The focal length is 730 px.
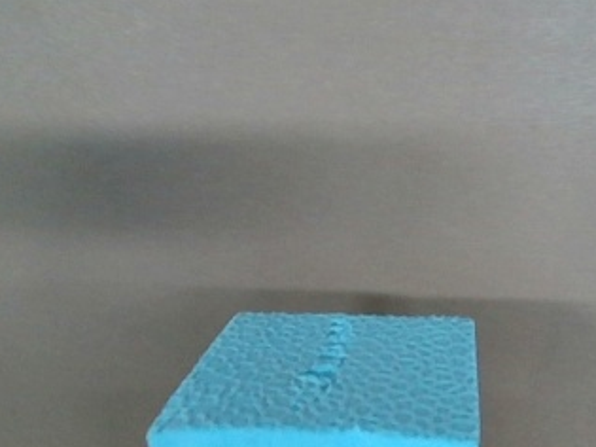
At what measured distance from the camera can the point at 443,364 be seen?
0.15 metres

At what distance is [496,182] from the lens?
209 millimetres

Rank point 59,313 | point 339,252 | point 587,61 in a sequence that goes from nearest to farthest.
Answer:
point 587,61, point 339,252, point 59,313

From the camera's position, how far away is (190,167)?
0.753ft

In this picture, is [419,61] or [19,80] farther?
[19,80]

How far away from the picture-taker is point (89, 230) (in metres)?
0.24

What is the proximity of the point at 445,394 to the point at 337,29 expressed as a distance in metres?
0.12

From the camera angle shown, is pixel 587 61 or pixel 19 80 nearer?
pixel 587 61

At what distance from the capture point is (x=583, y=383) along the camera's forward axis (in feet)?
0.70

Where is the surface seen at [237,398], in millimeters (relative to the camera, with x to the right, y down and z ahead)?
(-11, 32, 135)

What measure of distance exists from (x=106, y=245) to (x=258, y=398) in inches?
4.74

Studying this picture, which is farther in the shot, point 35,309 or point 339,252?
point 35,309

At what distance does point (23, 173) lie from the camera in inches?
9.52

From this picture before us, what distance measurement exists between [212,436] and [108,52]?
5.63 inches

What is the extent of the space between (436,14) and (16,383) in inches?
7.11

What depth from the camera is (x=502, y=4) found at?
0.20 m

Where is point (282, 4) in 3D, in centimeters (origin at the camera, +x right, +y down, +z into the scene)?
(-0.4, -6.3, 21.5)

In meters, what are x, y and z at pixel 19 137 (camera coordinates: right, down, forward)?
(-0.086, -0.027, 0.240)

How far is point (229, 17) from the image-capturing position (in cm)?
21.9

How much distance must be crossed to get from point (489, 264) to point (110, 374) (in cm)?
12.8

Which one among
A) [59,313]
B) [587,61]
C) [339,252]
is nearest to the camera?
[587,61]

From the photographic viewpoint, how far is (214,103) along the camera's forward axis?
8.84 inches

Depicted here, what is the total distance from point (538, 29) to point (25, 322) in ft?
0.61
